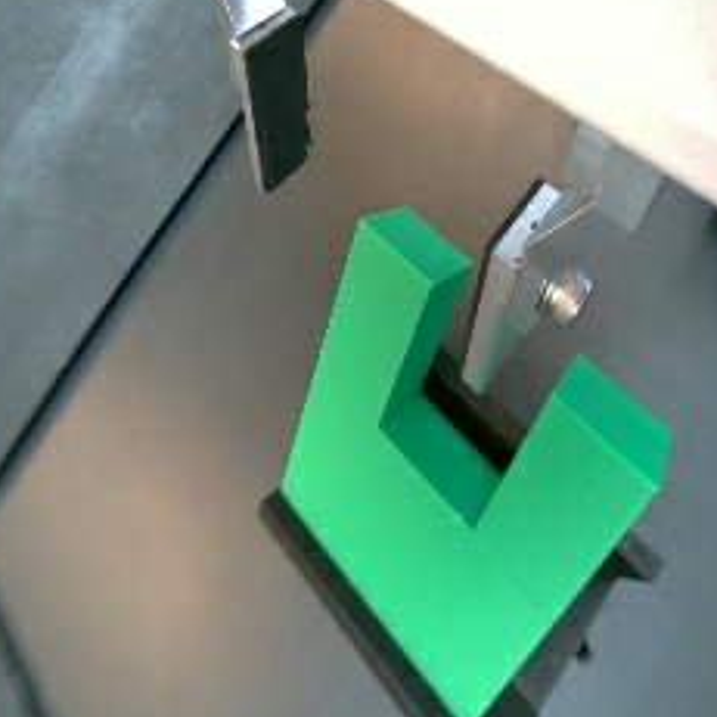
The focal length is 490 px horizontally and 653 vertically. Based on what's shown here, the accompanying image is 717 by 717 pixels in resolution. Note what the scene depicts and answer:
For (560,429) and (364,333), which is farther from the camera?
(364,333)

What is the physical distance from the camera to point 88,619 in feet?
0.818

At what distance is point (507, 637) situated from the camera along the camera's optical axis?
0.154m

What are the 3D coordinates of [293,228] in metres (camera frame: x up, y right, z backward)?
(0.055, -0.037, -0.270)

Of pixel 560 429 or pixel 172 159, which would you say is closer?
pixel 560 429

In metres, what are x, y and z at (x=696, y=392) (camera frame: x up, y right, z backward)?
(-0.011, 0.142, -0.206)

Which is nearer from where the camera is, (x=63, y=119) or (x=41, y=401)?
(x=63, y=119)

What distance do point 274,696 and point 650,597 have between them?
0.534 ft

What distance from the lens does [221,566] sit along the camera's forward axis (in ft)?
0.783

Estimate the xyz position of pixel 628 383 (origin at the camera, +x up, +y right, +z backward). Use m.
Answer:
(-0.008, 0.118, -0.213)

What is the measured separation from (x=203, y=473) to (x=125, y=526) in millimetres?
49

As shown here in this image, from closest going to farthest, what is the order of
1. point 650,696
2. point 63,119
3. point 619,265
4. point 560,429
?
point 560,429, point 650,696, point 619,265, point 63,119

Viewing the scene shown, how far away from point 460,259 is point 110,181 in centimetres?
21.2

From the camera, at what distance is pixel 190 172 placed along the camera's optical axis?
0.930 feet

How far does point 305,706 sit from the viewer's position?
0.709 ft

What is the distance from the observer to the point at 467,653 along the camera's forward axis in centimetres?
16.5

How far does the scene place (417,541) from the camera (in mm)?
168

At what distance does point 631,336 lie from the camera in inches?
8.54

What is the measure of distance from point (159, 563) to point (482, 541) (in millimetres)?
174

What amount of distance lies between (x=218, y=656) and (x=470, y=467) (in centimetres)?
14.4

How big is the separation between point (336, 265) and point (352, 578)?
123 mm

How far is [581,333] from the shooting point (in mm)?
222

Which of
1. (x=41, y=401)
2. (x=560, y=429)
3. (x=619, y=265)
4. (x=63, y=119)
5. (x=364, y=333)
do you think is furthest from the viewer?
(x=41, y=401)
